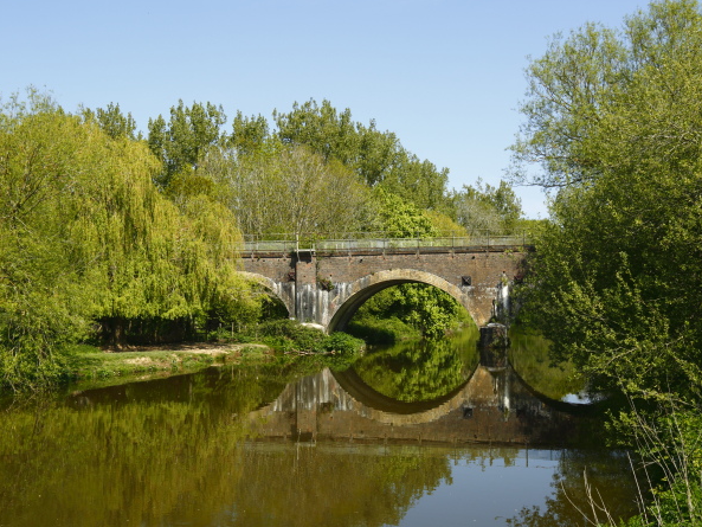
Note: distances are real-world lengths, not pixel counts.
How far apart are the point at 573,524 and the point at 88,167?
63.4 ft

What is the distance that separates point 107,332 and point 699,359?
25006mm

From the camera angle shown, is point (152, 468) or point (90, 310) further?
point (90, 310)

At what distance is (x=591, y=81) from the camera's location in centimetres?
2985

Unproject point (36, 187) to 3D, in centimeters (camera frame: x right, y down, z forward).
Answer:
(-928, -223, 2405)

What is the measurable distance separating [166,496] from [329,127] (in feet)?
141

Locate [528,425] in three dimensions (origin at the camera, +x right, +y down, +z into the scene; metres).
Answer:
(4.55, 4.16, 20.80)

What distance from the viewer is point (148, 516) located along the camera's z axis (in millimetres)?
12690

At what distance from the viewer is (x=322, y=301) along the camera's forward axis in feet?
122

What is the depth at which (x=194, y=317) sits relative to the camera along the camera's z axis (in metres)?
32.6

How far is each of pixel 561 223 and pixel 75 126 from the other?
1715 centimetres

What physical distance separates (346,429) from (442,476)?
208 inches

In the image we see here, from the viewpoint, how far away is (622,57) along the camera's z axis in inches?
1152

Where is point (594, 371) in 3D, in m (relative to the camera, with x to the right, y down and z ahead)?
(4.58, 2.02, 15.26)

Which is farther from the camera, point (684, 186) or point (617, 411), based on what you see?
point (617, 411)

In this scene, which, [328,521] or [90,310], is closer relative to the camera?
[328,521]

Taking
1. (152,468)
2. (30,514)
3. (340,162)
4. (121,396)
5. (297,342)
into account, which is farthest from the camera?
(340,162)

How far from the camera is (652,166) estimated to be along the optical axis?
1505cm

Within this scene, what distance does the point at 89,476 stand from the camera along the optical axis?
15015 mm

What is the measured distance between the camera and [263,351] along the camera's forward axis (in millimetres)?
34057

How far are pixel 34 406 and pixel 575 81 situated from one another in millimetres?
21800

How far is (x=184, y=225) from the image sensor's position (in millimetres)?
30629

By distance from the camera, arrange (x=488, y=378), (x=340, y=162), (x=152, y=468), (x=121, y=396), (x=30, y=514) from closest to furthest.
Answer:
(x=30, y=514) → (x=152, y=468) → (x=121, y=396) → (x=488, y=378) → (x=340, y=162)
